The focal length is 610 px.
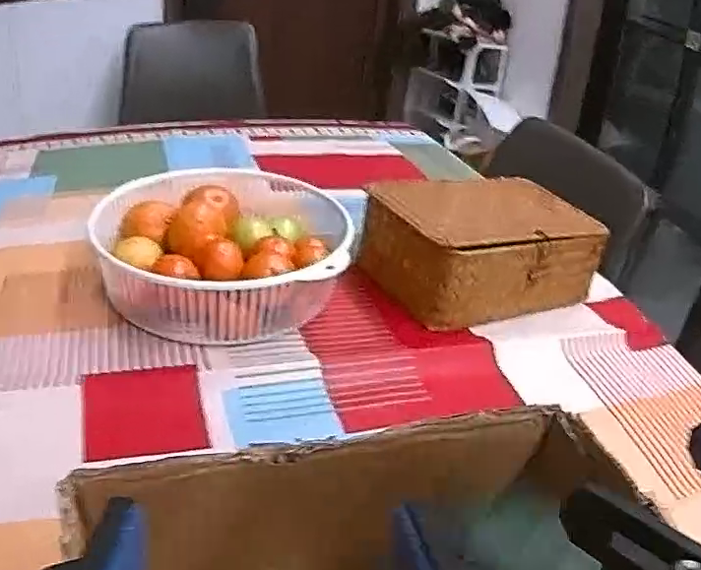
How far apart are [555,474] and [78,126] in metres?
1.817

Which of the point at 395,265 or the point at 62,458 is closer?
the point at 62,458

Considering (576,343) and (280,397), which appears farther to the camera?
(576,343)

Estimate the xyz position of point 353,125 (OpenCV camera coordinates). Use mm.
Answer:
(12, -315, 1171)

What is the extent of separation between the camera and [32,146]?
3.055 ft

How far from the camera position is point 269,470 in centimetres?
22.8

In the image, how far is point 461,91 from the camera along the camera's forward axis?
82.40 inches

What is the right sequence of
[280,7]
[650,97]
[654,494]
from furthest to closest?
[280,7] → [650,97] → [654,494]

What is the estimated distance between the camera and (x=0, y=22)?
1462 millimetres

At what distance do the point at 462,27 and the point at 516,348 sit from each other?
178.0cm

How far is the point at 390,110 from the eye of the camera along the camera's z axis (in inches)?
95.17

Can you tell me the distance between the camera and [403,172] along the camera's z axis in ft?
3.167

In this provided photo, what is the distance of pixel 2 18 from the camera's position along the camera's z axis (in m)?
1.460

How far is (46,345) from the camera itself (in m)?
0.486

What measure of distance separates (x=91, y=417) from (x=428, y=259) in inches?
12.92

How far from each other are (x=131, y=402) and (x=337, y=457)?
10.25 inches

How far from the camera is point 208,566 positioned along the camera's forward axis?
25.0 centimetres

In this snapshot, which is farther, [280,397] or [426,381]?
[426,381]

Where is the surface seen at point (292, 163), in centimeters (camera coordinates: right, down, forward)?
(-8.8, -19.3, 94.4)

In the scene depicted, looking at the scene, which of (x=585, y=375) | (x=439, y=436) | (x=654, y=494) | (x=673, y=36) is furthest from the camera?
(x=673, y=36)

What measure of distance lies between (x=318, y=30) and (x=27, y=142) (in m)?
1.609

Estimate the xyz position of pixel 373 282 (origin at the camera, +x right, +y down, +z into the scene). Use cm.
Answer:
(2.5, -0.3, 64.7)

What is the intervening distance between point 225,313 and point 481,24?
76.96 inches
